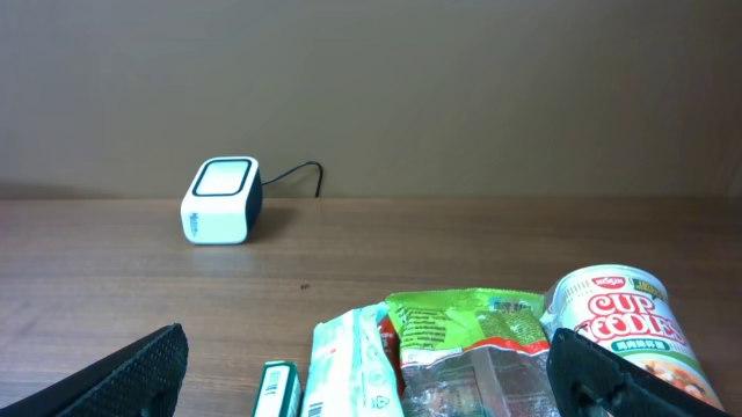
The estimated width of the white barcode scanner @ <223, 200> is 102 millimeters.
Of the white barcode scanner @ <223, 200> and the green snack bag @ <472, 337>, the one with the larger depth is the white barcode scanner.
